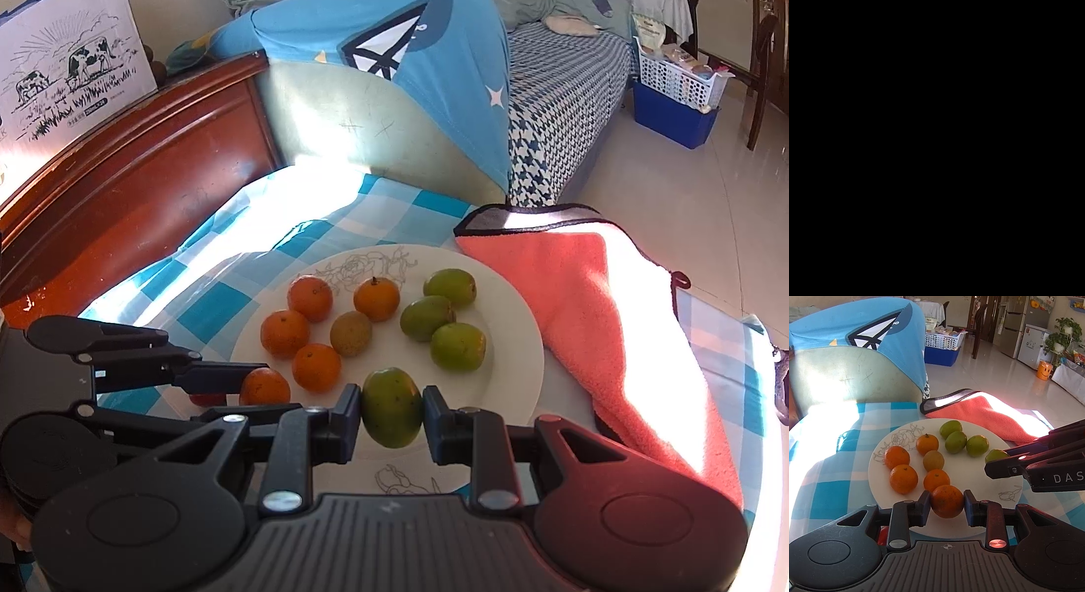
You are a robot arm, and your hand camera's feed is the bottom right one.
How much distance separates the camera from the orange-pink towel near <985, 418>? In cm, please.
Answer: 30.4 centimeters
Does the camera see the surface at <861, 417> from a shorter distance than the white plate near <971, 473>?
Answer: no
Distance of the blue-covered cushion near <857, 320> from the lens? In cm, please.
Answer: 22.9 centimeters
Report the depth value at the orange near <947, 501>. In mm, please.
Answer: 131 millimeters
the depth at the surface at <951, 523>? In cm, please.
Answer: 15.7 centimeters
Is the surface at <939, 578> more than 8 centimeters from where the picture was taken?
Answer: no
